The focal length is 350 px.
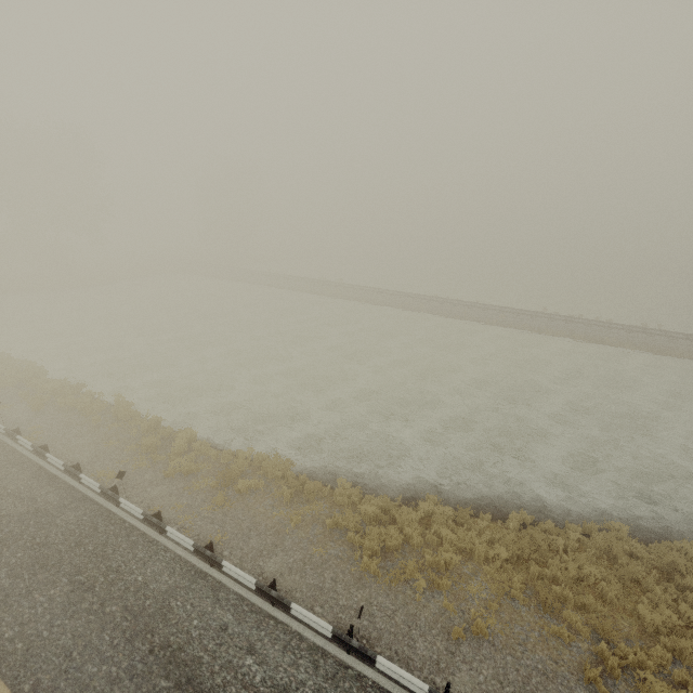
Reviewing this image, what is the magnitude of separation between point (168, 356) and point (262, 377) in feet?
24.0

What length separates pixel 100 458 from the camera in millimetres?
12953

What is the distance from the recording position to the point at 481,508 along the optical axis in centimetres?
1174

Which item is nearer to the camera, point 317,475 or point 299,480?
point 299,480

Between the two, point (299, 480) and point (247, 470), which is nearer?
point (299, 480)

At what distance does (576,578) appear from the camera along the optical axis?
9.44 metres

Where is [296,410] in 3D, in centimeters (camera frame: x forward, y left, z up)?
(1756, 255, -327)

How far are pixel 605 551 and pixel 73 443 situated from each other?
62.0 ft

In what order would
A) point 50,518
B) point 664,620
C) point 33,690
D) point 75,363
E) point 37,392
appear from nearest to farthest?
point 33,690 → point 664,620 → point 50,518 → point 37,392 → point 75,363

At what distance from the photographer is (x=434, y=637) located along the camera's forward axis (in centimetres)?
790

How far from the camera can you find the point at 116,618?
7770 mm

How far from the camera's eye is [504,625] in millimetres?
8180

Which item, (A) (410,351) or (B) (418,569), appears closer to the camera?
(B) (418,569)

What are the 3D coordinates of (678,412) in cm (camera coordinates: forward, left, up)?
(1878, -1799, -355)

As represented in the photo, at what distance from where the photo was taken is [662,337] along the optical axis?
27766mm

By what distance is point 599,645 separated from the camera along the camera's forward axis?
7676 millimetres

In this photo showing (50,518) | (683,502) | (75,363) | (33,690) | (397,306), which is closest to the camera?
(33,690)

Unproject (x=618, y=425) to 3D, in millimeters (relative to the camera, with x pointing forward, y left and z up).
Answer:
(17312, -13607, -3922)

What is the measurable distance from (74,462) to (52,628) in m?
6.55

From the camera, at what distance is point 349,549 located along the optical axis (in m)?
9.87
